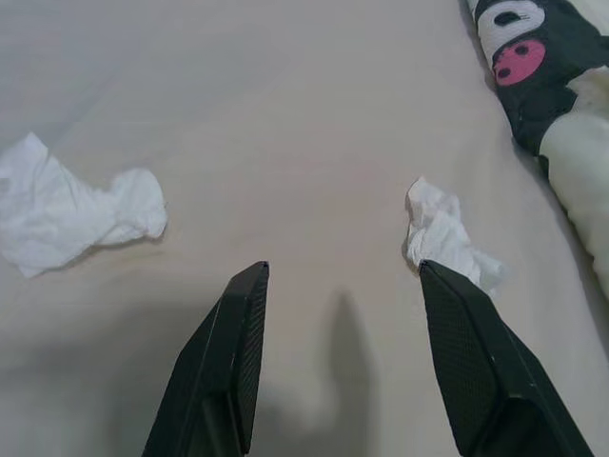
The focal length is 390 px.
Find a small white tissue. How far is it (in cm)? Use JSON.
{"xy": [439, 238], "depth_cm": 18.7}
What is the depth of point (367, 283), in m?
0.168
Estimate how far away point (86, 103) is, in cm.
19.6
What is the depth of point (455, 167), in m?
0.231
